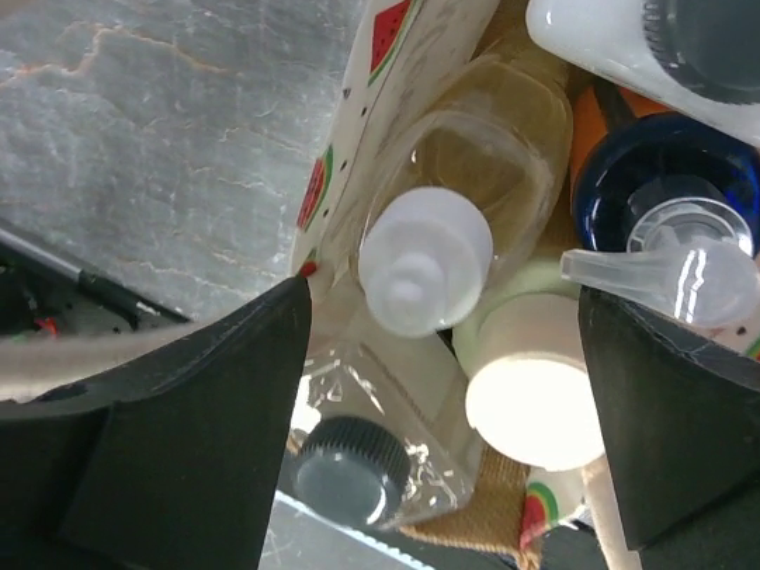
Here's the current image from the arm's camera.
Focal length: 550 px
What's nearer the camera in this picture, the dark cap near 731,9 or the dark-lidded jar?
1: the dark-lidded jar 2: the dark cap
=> 2
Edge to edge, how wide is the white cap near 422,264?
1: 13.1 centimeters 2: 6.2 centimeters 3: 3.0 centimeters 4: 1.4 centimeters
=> 3
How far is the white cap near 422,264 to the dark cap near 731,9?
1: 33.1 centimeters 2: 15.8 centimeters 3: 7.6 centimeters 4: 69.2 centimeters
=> 3
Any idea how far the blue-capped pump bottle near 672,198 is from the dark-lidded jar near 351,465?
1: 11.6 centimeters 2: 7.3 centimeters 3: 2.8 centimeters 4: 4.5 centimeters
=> 1
